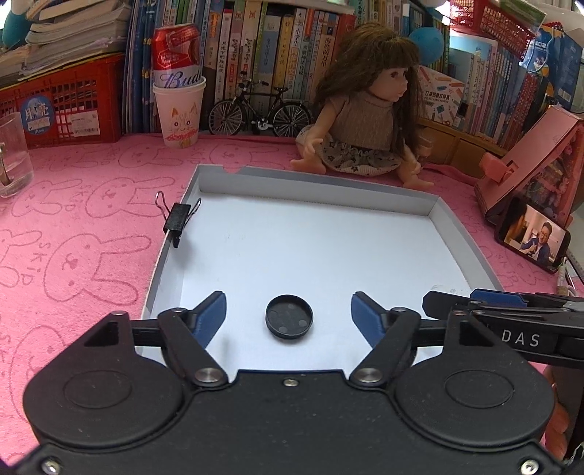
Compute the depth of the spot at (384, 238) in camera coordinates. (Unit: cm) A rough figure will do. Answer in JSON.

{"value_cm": 29}

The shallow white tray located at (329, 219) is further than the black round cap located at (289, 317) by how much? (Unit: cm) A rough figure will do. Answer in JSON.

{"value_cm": 10}

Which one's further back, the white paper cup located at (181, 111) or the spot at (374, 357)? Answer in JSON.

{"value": "white paper cup located at (181, 111)"}

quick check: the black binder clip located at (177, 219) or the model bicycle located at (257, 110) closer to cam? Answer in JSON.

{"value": "black binder clip"}

